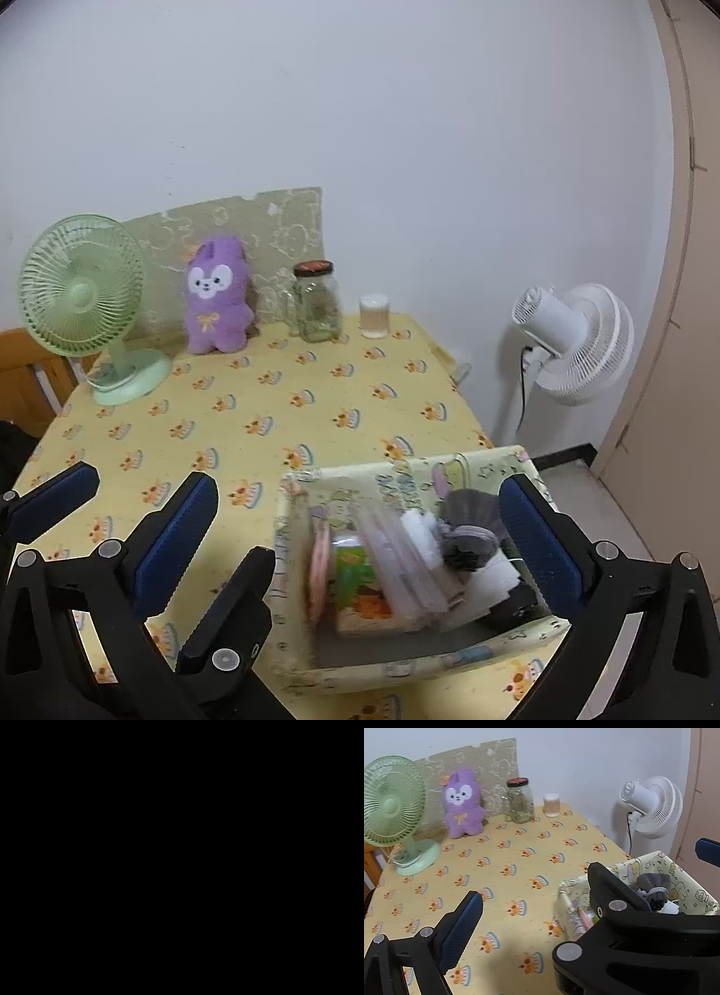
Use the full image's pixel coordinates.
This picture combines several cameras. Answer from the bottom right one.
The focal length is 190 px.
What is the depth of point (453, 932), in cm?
7.4
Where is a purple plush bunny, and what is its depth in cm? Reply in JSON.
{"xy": [463, 808], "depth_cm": 53.5}
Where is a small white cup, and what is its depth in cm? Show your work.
Location: (551, 805)
Edges: (551, 793), (551, 817)
Apparent size = 817 − 793 = 24 px
Physical size ≈ 8.2 cm
Distance from the camera = focal length × physical size / apparent size = 190 × 8.2 / 24 = 64.9 cm
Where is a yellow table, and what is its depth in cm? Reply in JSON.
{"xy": [518, 848], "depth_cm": 50.2}
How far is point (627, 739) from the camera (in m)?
0.726
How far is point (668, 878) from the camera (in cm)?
24.3
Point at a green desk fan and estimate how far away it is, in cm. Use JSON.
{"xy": [389, 808], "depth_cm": 29.3}
